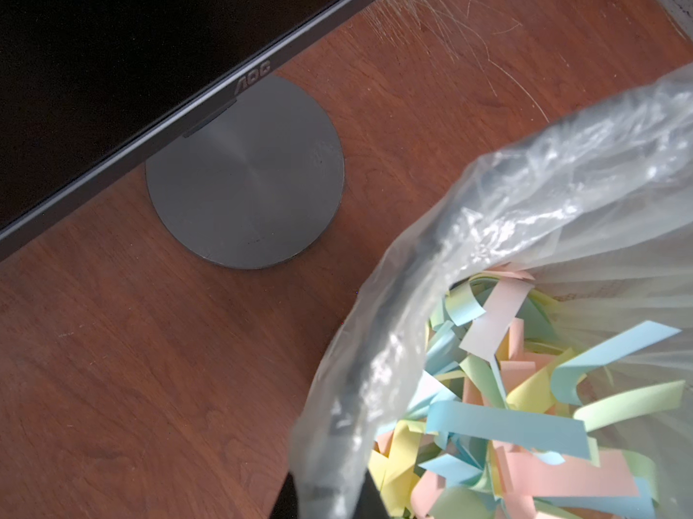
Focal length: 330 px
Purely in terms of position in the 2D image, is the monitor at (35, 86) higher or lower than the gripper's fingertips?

Higher

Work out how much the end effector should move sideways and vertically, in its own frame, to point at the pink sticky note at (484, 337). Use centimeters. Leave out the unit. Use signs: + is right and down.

[+9.4, +3.4]

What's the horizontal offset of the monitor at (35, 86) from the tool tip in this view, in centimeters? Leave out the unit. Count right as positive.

-11.0

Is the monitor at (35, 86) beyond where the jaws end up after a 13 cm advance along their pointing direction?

No

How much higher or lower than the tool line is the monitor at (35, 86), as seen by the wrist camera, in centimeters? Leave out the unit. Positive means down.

-9.3

